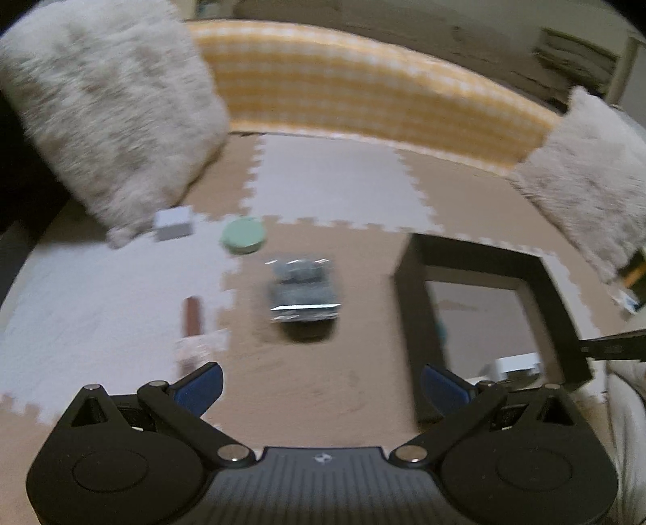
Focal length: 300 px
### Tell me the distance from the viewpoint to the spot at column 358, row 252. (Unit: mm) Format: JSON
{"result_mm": 366}

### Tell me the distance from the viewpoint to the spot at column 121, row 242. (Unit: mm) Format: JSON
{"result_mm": 313}

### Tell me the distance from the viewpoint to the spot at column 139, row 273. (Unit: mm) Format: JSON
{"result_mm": 297}

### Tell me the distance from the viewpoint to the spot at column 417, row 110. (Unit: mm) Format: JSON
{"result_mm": 505}

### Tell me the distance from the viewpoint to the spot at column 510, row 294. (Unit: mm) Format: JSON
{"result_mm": 356}

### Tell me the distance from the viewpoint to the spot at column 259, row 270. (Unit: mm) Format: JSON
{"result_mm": 325}

